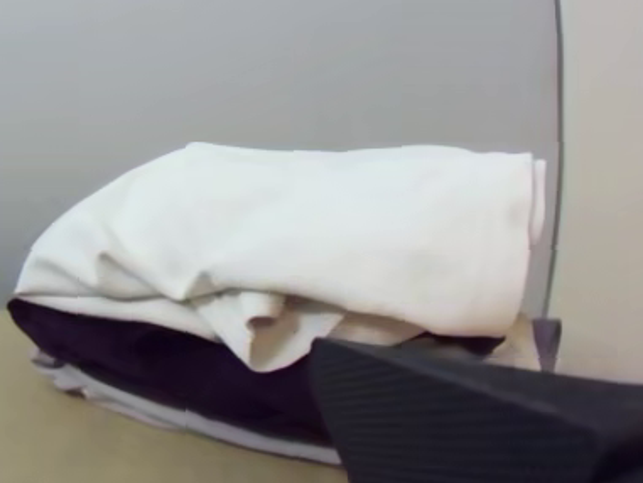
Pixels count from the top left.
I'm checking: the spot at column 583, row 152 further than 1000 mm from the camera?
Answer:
No.
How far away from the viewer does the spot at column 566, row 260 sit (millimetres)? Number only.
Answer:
827
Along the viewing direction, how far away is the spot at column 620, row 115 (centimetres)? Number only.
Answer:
80
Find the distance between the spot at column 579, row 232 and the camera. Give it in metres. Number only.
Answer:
0.82
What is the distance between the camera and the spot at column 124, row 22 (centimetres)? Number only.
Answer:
59
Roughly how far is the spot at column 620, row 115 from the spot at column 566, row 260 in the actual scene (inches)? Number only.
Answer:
9
